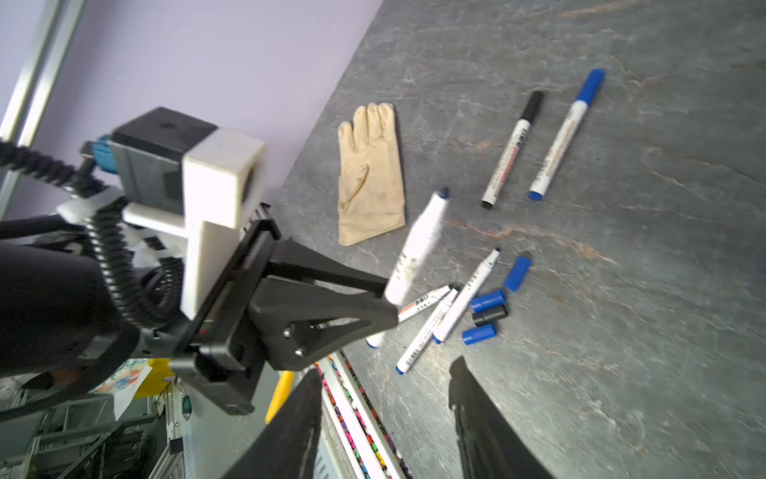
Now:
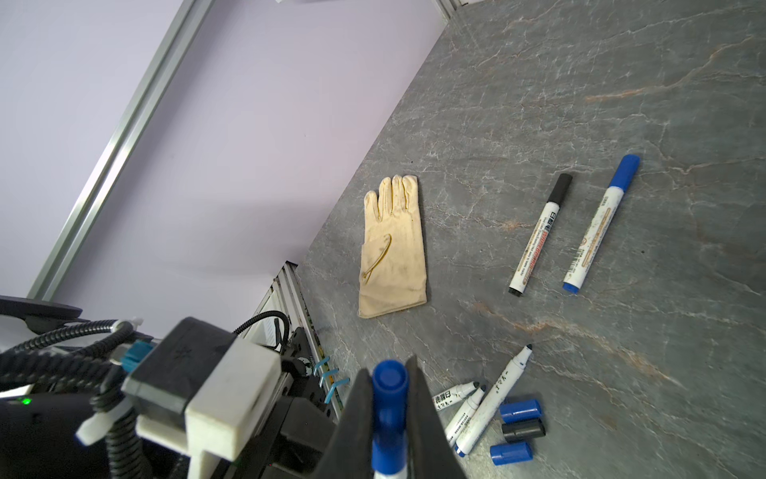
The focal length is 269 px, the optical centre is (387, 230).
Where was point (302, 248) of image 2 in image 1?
[274, 188]
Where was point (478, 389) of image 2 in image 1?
[452, 290]
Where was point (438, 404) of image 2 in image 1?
[418, 305]
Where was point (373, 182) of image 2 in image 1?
[346, 112]
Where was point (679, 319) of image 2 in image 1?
[620, 212]
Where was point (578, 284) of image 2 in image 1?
[542, 192]
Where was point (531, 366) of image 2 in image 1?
[498, 266]
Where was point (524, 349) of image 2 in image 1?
[493, 252]
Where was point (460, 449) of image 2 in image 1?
[437, 338]
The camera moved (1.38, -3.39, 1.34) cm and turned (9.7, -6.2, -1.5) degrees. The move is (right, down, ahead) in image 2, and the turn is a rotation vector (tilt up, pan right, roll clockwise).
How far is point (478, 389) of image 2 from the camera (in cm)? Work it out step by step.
Match in image 1: (452, 290)
Lens distortion: small, but non-square pixels can throw off triangulation
Estimated depth ≈ 27.8 cm
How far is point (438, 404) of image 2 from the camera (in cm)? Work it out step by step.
Match in image 1: (418, 305)
Lens distortion: small, but non-square pixels can throw off triangulation
Estimated depth ≈ 29.5 cm
